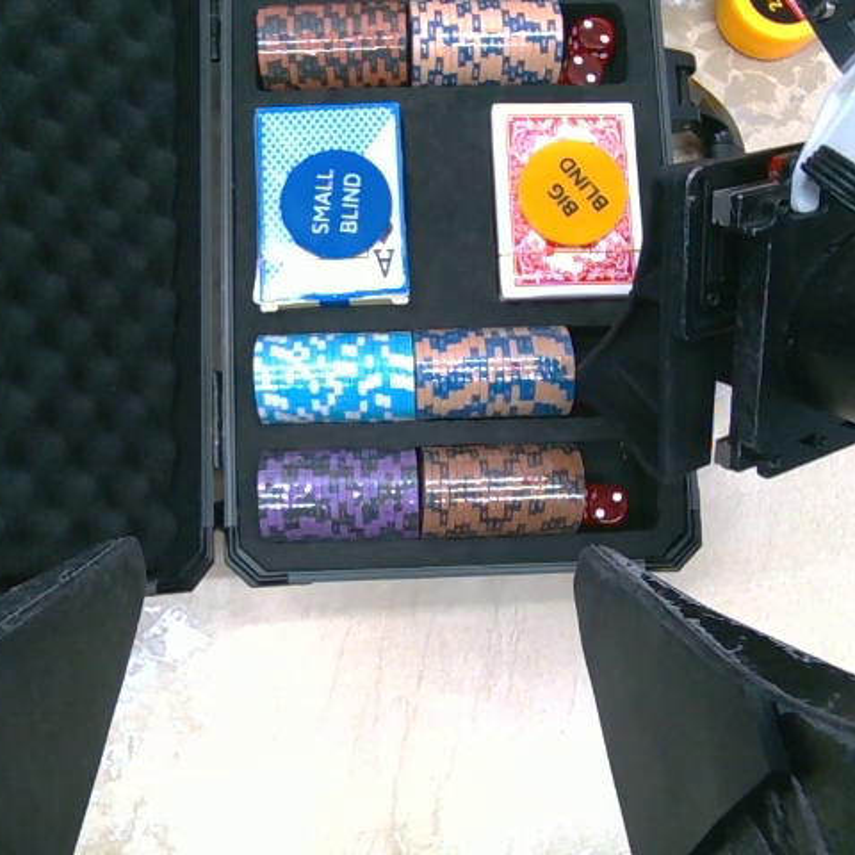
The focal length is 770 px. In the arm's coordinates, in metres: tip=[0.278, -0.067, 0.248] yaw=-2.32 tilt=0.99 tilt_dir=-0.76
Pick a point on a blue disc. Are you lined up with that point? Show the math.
Blue disc: pixel (337, 195)
Going straight down, the gripper lands at: (368, 550)
Offset right in the picture ~ -0.016 m
Offset up in the picture ~ 0.153 m
Picture right, in the arm's axes = (cos(yaw), sin(yaw)) = (cos(-2.32), sin(-2.32)) = (-0.681, -0.732)
Picture up, in the arm's axes = (-sin(yaw), cos(yaw)) = (0.732, -0.681)
Move = offset right * picture right + offset up * picture up = -0.016 * (-0.681, -0.732) + 0.153 * (0.732, -0.681) = (0.123, -0.092) m
New position = tip + move = (0.278, -0.067) + (0.123, -0.092) = (0.401, -0.159) m
Distance to move = sqrt(0.123**2 + (-0.092)**2) = 0.154 m
Lined up (within 0.02 m)? 0.154 >= 0.02, so no
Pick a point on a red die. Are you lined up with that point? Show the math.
Red die: pixel (604, 494)
Going straight down, the gripper lands at: (368, 550)
Offset right in the picture ~ 0.106 m
Offset up in the picture ~ 0.026 m
Picture right, in the arm's axes = (cos(yaw), sin(yaw)) = (cos(-2.32), sin(-2.32)) = (-0.681, -0.732)
Picture up, in the arm's axes = (-sin(yaw), cos(yaw)) = (0.732, -0.681)
Move = offset right * picture right + offset up * picture up = 0.106 * (-0.681, -0.732) + 0.026 * (0.732, -0.681) = (-0.053, -0.095) m
New position = tip + move = (0.278, -0.067) + (-0.053, -0.095) = (0.225, -0.162) m
Distance to move = sqrt((-0.053)**2 + (-0.095)**2) = 0.109 m
Lined up (within 0.02 m)? 0.109 >= 0.02, so no
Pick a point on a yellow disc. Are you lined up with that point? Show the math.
Yellow disc: pixel (572, 186)
Going straight down, the gripper lands at: (368, 550)
Offset right in the picture ~ 0.089 m
Offset up in the picture ~ 0.162 m
Picture right, in the arm's axes = (cos(yaw), sin(yaw)) = (cos(-2.32), sin(-2.32)) = (-0.681, -0.732)
Picture up, in the arm's axes = (-sin(yaw), cos(yaw)) = (0.732, -0.681)
Move = offset right * picture right + offset up * picture up = 0.089 * (-0.681, -0.732) + 0.162 * (0.732, -0.681) = (0.058, -0.175) m
New position = tip + move = (0.278, -0.067) + (0.058, -0.175) = (0.336, -0.242) m
Distance to move = sqrt(0.058**2 + (-0.175)**2) = 0.184 m
Lined up (within 0.02 m)? 0.184 >= 0.02, so no
